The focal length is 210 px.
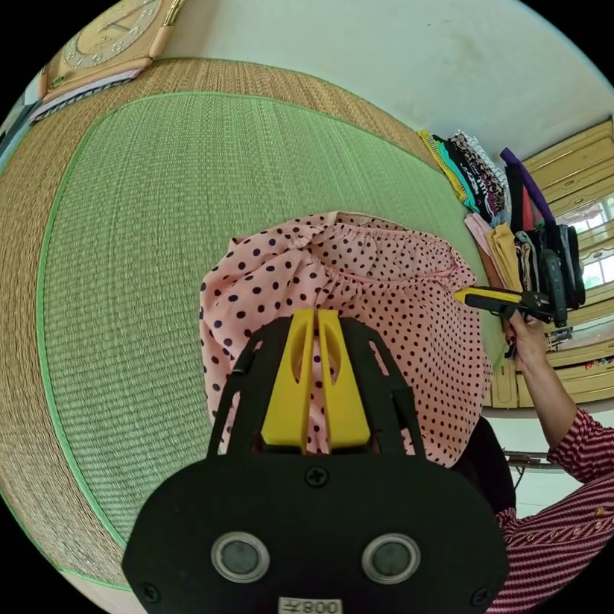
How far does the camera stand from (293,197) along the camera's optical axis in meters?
0.32

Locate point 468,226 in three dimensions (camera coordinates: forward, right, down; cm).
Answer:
(71.7, 70.3, -36.8)

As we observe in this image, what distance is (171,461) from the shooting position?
6.43 inches

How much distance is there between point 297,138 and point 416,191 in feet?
1.34

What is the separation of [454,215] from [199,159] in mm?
897

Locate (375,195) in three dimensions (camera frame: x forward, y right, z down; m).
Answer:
(0.424, 0.152, -0.255)

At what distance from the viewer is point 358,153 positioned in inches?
17.68

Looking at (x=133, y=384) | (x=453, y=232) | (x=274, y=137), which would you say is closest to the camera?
(x=133, y=384)

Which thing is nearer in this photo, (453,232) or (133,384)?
(133,384)

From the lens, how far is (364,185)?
1.367 ft

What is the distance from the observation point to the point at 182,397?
0.624 feet

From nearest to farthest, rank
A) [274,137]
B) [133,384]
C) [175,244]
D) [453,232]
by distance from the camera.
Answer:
[133,384] → [175,244] → [274,137] → [453,232]

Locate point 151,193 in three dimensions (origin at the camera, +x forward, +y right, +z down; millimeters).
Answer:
(217, -213, -157)

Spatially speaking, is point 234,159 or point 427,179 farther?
point 427,179

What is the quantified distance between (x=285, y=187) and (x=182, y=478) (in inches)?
14.51

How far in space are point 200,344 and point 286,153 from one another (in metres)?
0.36

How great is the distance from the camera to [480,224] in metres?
0.69

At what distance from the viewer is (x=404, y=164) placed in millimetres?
573

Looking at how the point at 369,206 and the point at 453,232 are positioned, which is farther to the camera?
the point at 453,232

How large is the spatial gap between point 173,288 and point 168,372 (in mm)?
94

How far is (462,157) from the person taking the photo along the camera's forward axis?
72.7 centimetres

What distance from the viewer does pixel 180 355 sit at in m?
0.20

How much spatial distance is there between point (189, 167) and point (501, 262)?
3.460 feet
